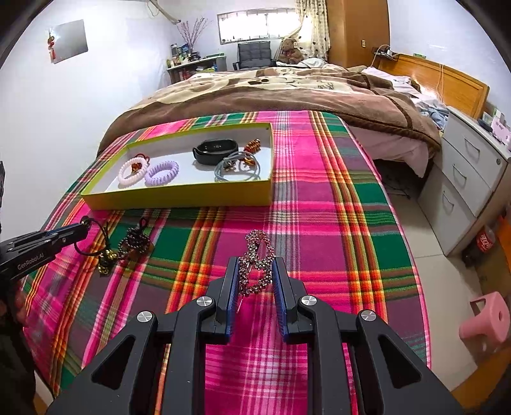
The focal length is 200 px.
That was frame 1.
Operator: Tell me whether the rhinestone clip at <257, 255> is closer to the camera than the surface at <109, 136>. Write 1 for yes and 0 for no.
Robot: 1
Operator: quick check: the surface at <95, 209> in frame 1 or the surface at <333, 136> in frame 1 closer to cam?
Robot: The surface at <95, 209> in frame 1 is closest.
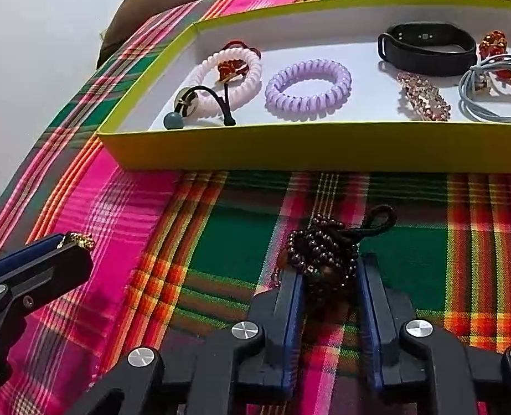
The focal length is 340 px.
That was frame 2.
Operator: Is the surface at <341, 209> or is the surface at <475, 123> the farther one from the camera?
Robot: The surface at <341, 209>, I'd say.
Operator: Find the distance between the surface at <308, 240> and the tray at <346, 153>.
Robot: It comes to 4.9 cm.
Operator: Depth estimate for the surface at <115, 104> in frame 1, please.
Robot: Maybe 130.3 cm.
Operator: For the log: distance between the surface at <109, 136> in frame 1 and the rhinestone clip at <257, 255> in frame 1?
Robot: roughly 101.2 cm
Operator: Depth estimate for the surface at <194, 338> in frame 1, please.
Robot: The camera is 5.6 cm from the surface at <194, 338> in frame 1.
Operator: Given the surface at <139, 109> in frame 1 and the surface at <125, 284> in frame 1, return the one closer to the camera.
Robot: The surface at <125, 284> in frame 1 is in front.
